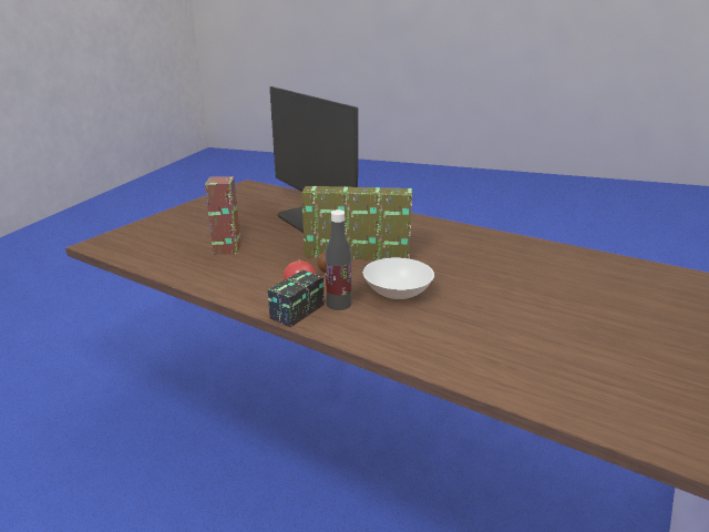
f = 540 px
Please tell me the depth of the box at (296,297) as seen from the camera. 118cm
So how far away from us is the bowl at (398,277) in this picture? 138cm
What depth does the camera see point (52,343) at? 223cm
What is the depth value of point (203,525)? 145cm
